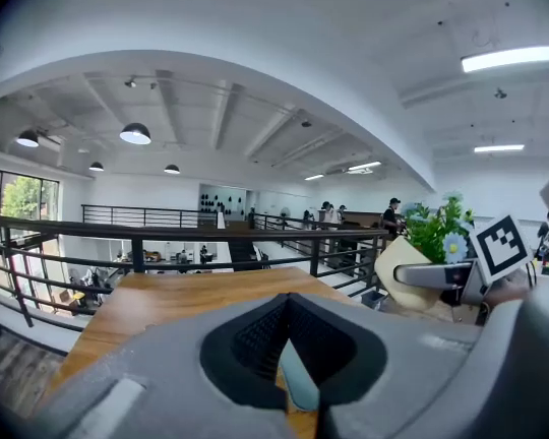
### Under 8 ft from the camera, the spot at pixel <374, 185>?
no

### Determine the distance from the spot at pixel <166, 289> to the spot at pixel <402, 98>. Tell me briefly.
It's about 13.8 ft.

### which one closer to camera, the spot at pixel <414, 111> or the spot at pixel <166, 289>? Tell me briefly.
The spot at pixel <166, 289> is in front.

### Looking at this photo, is the spot at pixel <364, 140> farther from the camera than the spot at pixel <390, 179>?
no

### Checking: how far is the spot at pixel <326, 157> from my camera right now? Tell me briefly.
Depth: 18.7 ft.

### Say the depth of the spot at pixel <402, 98>. Tell me briefly.
Its depth is about 6.3 ft.

### The spot at pixel <414, 111> and the spot at pixel <326, 157>: distance? Tell me briefly.
I get 12.1 ft.

